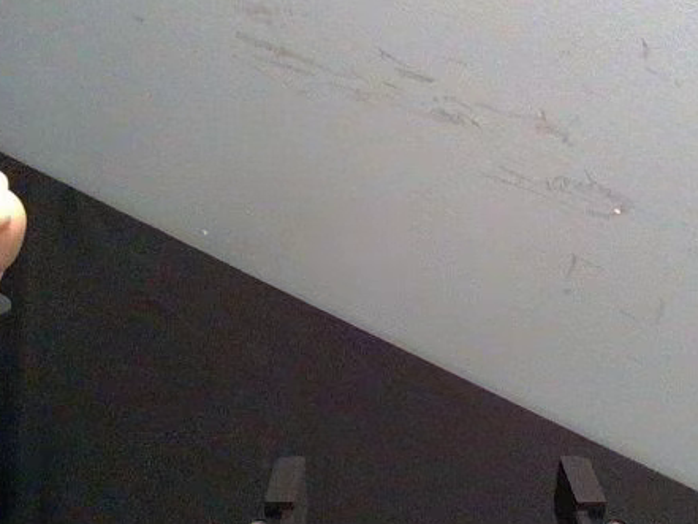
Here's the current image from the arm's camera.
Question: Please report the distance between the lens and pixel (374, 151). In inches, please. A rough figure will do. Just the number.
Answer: 16

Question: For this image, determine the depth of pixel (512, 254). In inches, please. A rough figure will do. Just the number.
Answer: 16

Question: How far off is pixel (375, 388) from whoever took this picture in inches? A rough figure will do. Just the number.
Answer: 15

